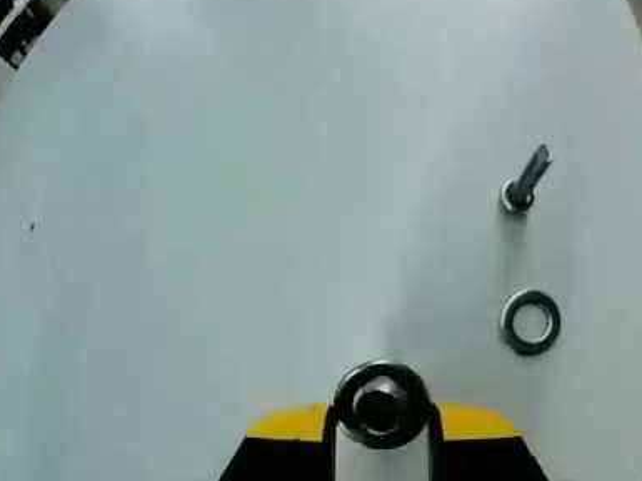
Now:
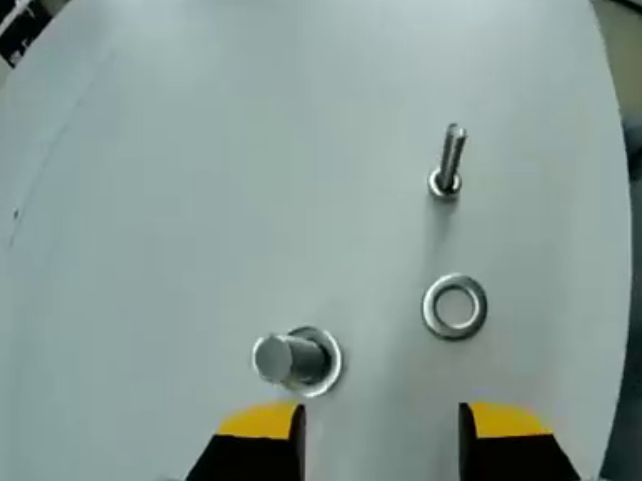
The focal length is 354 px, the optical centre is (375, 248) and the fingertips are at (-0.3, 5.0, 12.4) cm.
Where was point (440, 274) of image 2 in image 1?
[515, 289]
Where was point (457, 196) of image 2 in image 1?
[528, 211]
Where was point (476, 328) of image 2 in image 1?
[550, 342]
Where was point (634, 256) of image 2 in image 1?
out of view
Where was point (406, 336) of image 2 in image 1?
[479, 347]
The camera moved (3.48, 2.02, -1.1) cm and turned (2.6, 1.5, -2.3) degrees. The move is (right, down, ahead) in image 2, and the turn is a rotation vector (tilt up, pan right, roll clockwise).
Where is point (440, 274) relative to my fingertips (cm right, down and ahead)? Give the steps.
Match in image 1: (515, 289)
Lens distortion: too large to triangulate
Depth by eye: about 19.9 cm
Right of the camera = (x - centre x) * depth / focal length = (440 - 375) * 19.9 / 354 = 3.7 cm
Down from the camera = (y - centre y) * depth / focal length = (274 - 248) * 19.9 / 354 = 1.5 cm
Offset = (right, down, depth) - fingertips = (3.7, 1.5, 19.9) - (-0.3, 5.0, 12.4) = (4.0, -3.5, 7.5) cm
Would closing now pinch that exact spot? no
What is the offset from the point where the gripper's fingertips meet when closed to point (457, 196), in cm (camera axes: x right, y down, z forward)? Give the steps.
Match in image 1: (528, 211)
Lens distortion: too large to triangulate
Depth by eye: about 21.1 cm
Right of the camera: about 5.1 cm
Down from the camera: about -3.2 cm
Offset = (right, down, depth) - fingertips = (5.1, -3.2, 21.1) - (-0.3, 5.0, 12.4) = (5.4, -8.2, 8.7) cm
Would closing now pinch that exact spot? no
